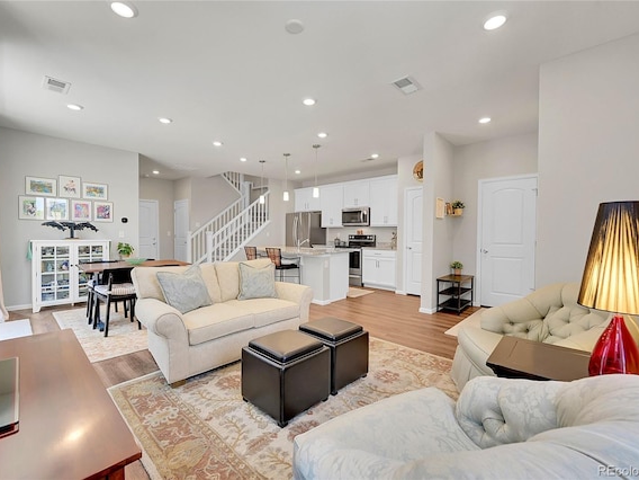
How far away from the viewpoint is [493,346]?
202 centimetres

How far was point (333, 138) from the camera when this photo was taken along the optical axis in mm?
4725

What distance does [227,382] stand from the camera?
7.89 feet

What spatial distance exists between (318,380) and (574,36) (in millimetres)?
3254

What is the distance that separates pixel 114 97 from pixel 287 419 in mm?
3698

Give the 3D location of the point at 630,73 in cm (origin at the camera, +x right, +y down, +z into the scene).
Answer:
(244, -130, 241)

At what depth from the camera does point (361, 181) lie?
6843 millimetres

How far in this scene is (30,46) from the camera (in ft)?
7.71

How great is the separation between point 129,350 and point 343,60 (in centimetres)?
348

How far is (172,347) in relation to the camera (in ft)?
7.42

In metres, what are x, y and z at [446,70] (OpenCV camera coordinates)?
(1.17, -1.57, 2.79)

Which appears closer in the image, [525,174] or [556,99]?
[556,99]

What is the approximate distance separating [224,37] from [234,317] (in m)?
2.29

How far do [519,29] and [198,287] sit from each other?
11.1 ft

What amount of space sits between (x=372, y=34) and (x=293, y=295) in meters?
2.53

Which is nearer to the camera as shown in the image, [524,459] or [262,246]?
[524,459]

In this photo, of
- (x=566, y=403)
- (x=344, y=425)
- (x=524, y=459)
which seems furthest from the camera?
(x=344, y=425)

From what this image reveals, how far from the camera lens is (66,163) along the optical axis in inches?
188

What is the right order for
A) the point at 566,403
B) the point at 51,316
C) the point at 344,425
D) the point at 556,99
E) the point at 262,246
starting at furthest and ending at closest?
1. the point at 262,246
2. the point at 51,316
3. the point at 556,99
4. the point at 344,425
5. the point at 566,403

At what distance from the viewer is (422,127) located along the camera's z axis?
4308mm

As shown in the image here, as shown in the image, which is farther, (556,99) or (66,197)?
(66,197)

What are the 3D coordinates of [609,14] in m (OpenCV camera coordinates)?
(2.01, -1.57, 2.13)

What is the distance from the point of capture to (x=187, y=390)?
89.8 inches
